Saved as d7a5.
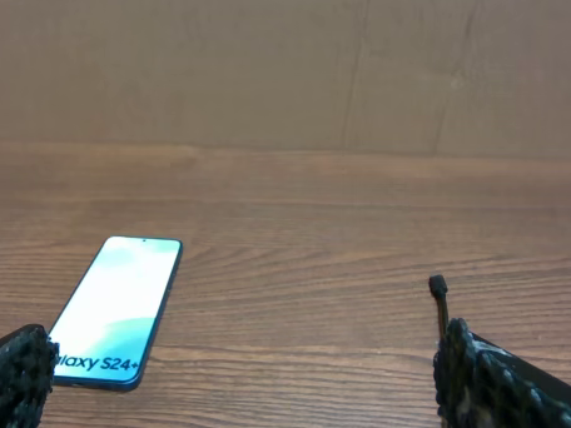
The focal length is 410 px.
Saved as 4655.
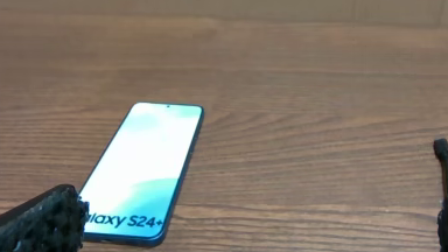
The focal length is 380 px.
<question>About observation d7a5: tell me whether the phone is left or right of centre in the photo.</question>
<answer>left</answer>
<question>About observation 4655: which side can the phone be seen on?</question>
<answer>left</answer>
